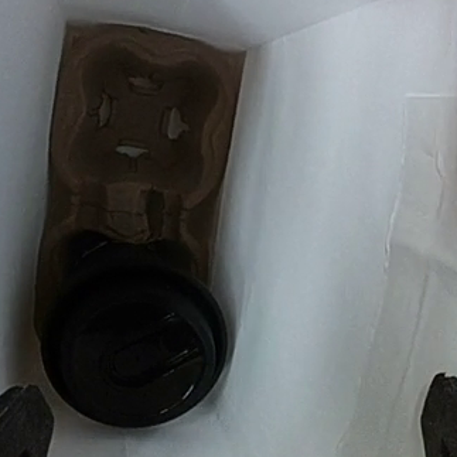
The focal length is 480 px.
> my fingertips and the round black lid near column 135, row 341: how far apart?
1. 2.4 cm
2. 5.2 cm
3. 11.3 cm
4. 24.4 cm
3
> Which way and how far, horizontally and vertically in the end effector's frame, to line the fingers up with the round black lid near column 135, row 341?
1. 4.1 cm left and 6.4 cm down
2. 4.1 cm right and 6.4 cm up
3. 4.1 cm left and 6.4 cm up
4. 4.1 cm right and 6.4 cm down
1
